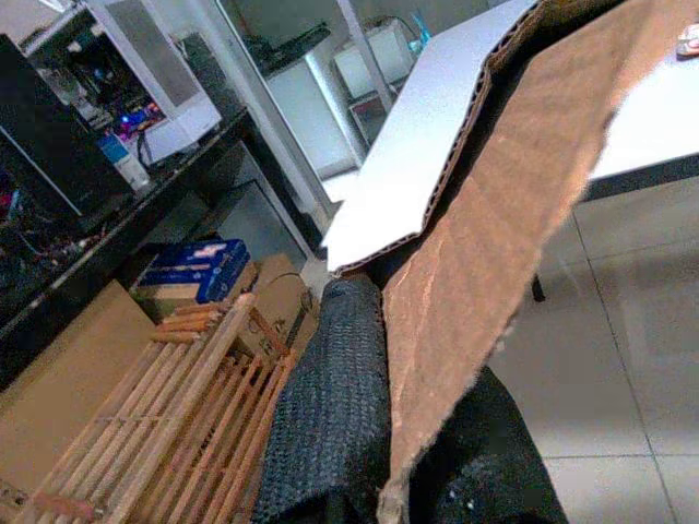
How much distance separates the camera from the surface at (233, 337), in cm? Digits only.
89.0
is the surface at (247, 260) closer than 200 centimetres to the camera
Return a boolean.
true
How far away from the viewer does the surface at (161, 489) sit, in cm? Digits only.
86.9
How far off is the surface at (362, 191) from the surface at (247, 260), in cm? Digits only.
83.8
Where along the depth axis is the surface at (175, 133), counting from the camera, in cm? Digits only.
129.8
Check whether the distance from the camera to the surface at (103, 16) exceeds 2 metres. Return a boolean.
false
